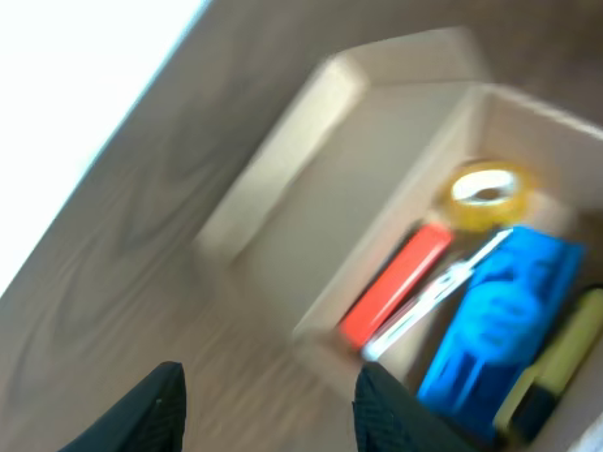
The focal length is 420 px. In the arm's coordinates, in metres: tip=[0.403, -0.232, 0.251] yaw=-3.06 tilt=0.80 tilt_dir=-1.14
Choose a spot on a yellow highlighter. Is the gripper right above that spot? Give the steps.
Yellow highlighter: at (528, 405)
Where the gripper would land: (375, 367)
Offset right in the picture ≈ 0.091 m
Offset up in the picture ≈ -0.020 m
Picture right, in the arm's axes = (cos(yaw), sin(yaw)) = (cos(-3.06), sin(-3.06)) = (-0.997, -0.082)
Picture up, in the arm's axes = (-sin(yaw), cos(yaw)) = (0.082, -0.997)
Move = offset right × picture right + offset up × picture up = 0.091 × (-0.997, -0.082) + (-0.020) × (0.082, -0.997) = (-0.092, 0.012) m
New position = tip + move = (0.403, -0.232) + (-0.092, 0.012) = (0.311, -0.220) m
Length of the move = √((-0.092)² + 0.012²) = 0.093 m
Lined up (within 0.02 m)? 0.093 ≥ 0.02, so no
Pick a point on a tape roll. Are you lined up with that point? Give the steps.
Tape roll: at (490, 186)
Where the gripper would land: (375, 367)
Offset right in the picture ≈ 0.091 m
Offset up in the picture ≈ 0.124 m
Picture right, in the arm's axes = (cos(yaw), sin(yaw)) = (cos(-3.06), sin(-3.06)) = (-0.997, -0.082)
Picture up, in the arm's axes = (-sin(yaw), cos(yaw)) = (0.082, -0.997)
Move = offset right × picture right + offset up × picture up = 0.091 × (-0.997, -0.082) + 0.124 × (0.082, -0.997) = (-0.081, -0.131) m
New position = tip + move = (0.403, -0.232) + (-0.081, -0.131) = (0.322, -0.363) m
Length of the move = √((-0.081)² + (-0.131)²) = 0.154 m
Lined up (within 0.02 m)? 0.154 ≥ 0.02, so no
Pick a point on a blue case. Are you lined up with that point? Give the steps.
Blue case: at (518, 285)
Where the gripper would land: (375, 367)
Offset right in the picture ≈ 0.102 m
Offset up in the picture ≈ 0.054 m
Picture right, in the arm's axes = (cos(yaw), sin(yaw)) = (cos(-3.06), sin(-3.06)) = (-0.997, -0.082)
Picture up, in the arm's axes = (-sin(yaw), cos(yaw)) = (0.082, -0.997)
Move = offset right × picture right + offset up × picture up = 0.102 × (-0.997, -0.082) + 0.054 × (0.082, -0.997) = (-0.097, -0.062) m
New position = tip + move = (0.403, -0.232) + (-0.097, -0.062) = (0.306, -0.294) m
Length of the move = √((-0.097)² + (-0.062)²) = 0.115 m
Lined up (within 0.02 m)? 0.115 ≥ 0.02, so no
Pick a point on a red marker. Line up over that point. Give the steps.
Red marker: at (423, 249)
Where the gripper would land: (375, 367)
Offset right in the picture ≈ 0.042 m
Offset up in the picture ≈ 0.080 m
Picture right, in the arm's axes = (cos(yaw), sin(yaw)) = (cos(-3.06), sin(-3.06)) = (-0.997, -0.082)
Picture up, in the arm's axes = (-sin(yaw), cos(yaw)) = (0.082, -0.997)
Move = offset right × picture right + offset up × picture up = 0.042 × (-0.997, -0.082) + 0.080 × (0.082, -0.997) = (-0.035, -0.083) m
New position = tip + move = (0.403, -0.232) + (-0.035, -0.083) = (0.368, -0.315) m
Length of the move = √((-0.035)² + (-0.083)²) = 0.090 m
Lined up before the move (within 0.02 m)? 0.090 ≥ 0.02, so no
